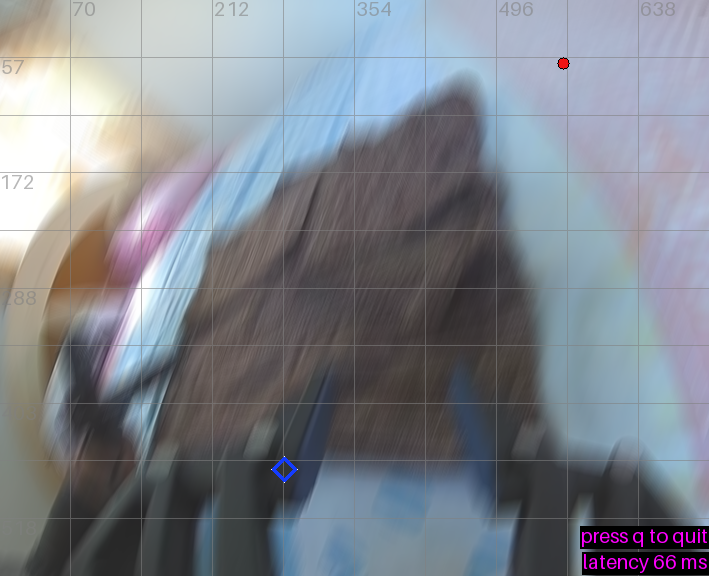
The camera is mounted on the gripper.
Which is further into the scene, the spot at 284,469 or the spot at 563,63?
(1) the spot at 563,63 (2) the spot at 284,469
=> (1)
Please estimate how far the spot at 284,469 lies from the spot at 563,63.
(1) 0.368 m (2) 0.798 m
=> (1)
